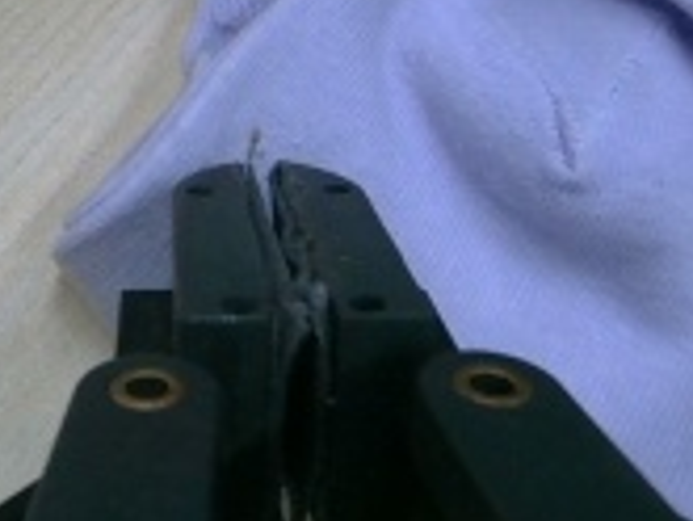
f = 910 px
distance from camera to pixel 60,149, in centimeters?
12.2
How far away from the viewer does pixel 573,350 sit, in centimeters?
10.9
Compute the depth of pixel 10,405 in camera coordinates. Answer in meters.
0.106
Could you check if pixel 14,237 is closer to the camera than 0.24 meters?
Yep
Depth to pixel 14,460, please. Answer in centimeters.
10.4
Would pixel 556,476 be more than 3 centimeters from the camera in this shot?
Yep
